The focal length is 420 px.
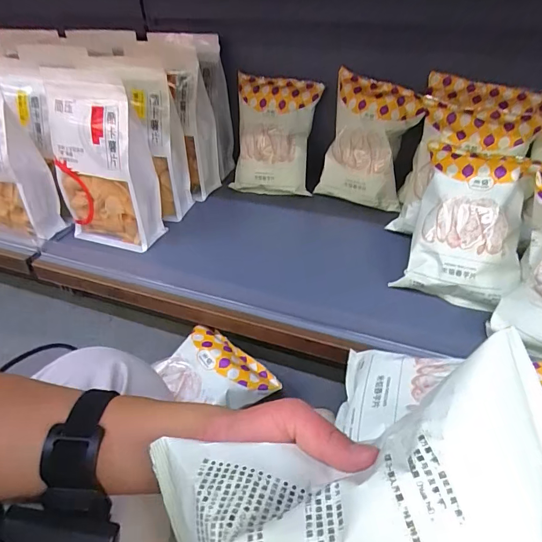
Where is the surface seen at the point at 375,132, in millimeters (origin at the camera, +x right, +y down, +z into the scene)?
(170, -224, 680)

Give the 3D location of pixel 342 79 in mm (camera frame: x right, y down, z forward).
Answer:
(119, -318, 698)

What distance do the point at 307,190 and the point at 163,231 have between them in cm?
28.0

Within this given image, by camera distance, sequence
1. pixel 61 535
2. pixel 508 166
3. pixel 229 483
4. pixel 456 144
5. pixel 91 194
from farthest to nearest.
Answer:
pixel 91 194
pixel 456 144
pixel 508 166
pixel 61 535
pixel 229 483

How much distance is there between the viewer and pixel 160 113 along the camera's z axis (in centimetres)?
70.6

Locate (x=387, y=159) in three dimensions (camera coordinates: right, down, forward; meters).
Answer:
(0.192, -0.183, 0.690)

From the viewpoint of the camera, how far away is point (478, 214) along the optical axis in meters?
0.53

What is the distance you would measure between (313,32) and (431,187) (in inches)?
12.19

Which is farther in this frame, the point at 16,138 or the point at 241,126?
the point at 241,126

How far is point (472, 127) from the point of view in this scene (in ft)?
1.92

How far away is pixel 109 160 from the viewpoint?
641 millimetres

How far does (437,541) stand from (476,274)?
0.42 meters

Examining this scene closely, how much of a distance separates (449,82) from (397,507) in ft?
2.11

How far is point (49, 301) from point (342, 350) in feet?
1.97

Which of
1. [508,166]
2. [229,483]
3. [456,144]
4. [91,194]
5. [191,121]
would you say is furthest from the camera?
[191,121]

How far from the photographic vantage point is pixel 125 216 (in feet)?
2.29

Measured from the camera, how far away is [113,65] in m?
0.67

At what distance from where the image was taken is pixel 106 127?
2.105 ft

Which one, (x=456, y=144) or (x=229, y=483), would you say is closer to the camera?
(x=229, y=483)

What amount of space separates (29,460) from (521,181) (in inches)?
23.21

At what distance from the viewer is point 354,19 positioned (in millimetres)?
617

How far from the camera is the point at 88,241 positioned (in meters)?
0.75

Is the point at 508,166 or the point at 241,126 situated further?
the point at 241,126
